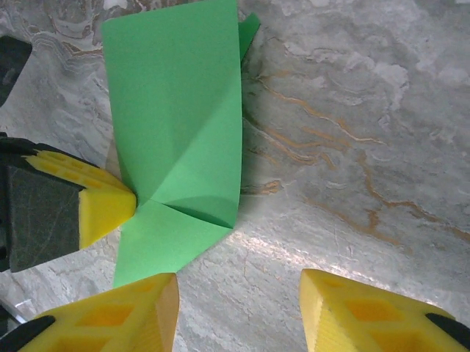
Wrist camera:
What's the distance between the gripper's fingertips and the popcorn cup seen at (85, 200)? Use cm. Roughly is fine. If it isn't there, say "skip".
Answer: skip
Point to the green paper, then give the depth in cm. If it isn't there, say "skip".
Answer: (176, 117), 15cm
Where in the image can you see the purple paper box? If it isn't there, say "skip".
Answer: skip
